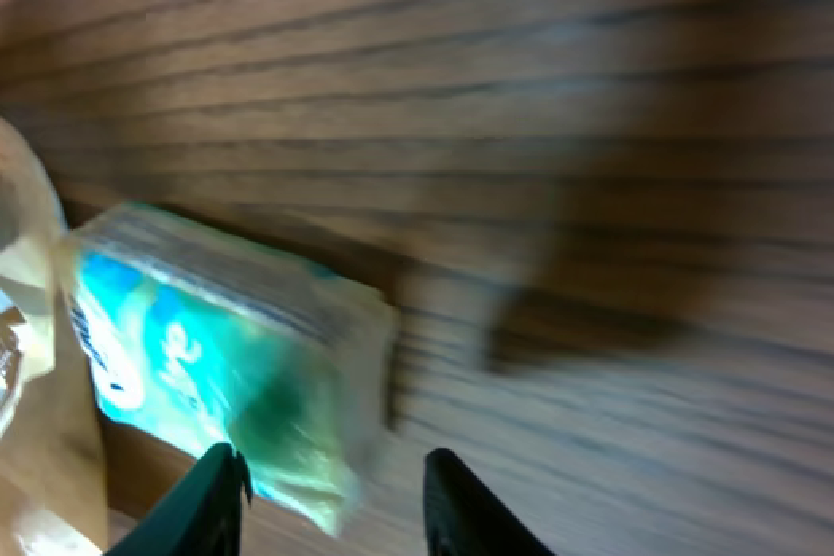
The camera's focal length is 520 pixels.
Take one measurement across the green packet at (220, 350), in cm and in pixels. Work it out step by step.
Real size: about 4.7 cm
Endpoints: (172, 443), (274, 250)
Size in the image = sqrt((274 - 172)^2 + (443 - 250)^2) = 218 px
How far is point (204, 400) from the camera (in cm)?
9.8
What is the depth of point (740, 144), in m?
0.070
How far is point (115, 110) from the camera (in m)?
0.119
